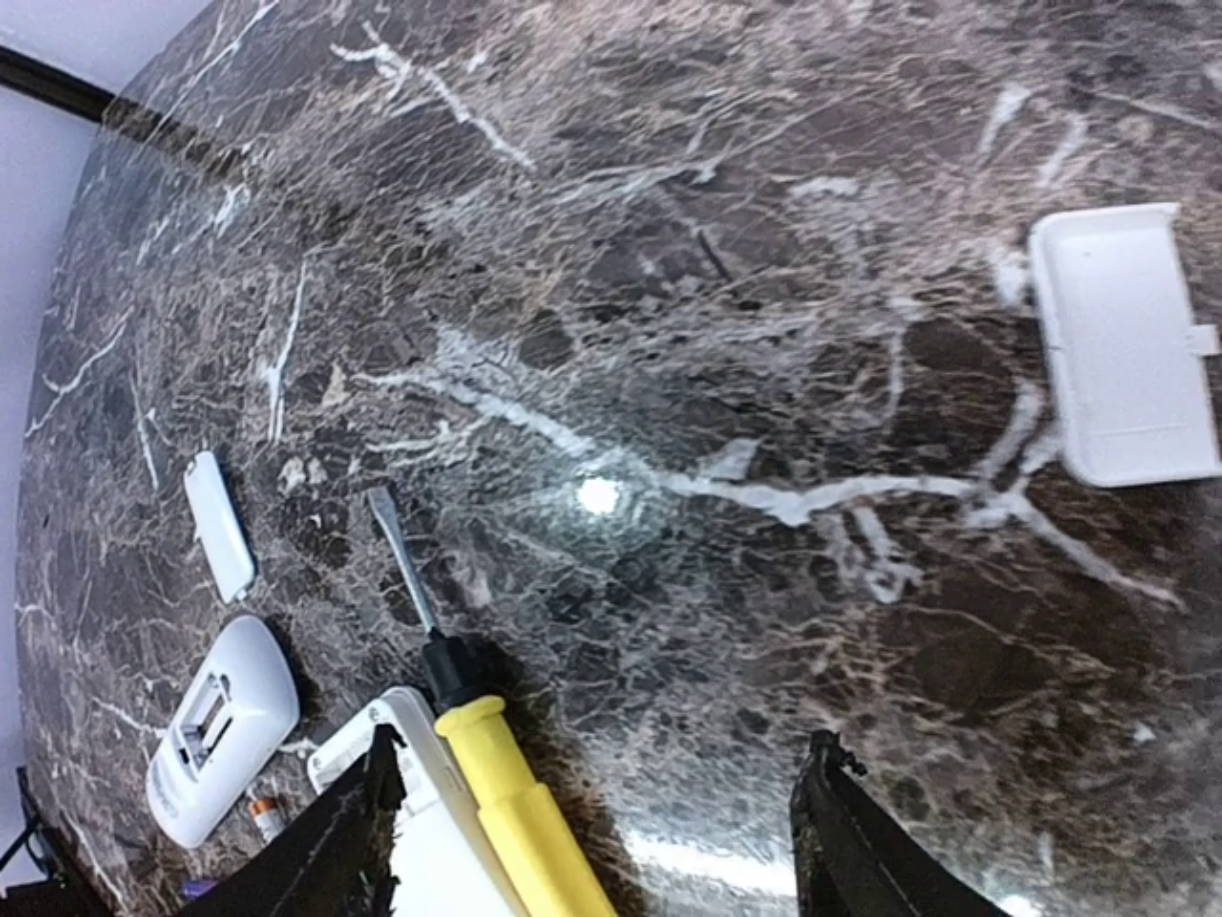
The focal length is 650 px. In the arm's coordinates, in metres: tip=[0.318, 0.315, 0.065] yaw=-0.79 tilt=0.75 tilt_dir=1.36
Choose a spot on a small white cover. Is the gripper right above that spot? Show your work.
Small white cover: pixel (1127, 348)
Where the gripper would land: (698, 721)
Offset right in the picture ≈ 0.097 m
Offset up in the picture ≈ 0.073 m
Picture right, in the arm's axes = (cos(yaw), sin(yaw)) = (cos(-0.79), sin(-0.79)) = (0.704, -0.710)
Picture up, in the arm's axes = (-sin(yaw), cos(yaw)) = (0.710, 0.704)
Move = offset right × picture right + offset up × picture up = 0.097 × (0.704, -0.710) + 0.073 × (0.710, 0.704) = (0.120, -0.017) m
Target = tip + move = (0.318, 0.315) + (0.120, -0.017) = (0.438, 0.298) m
Length of the move = √(0.120² + (-0.017)²) = 0.121 m
Lined up (within 0.02 m)? 0.121 ≥ 0.02, so no
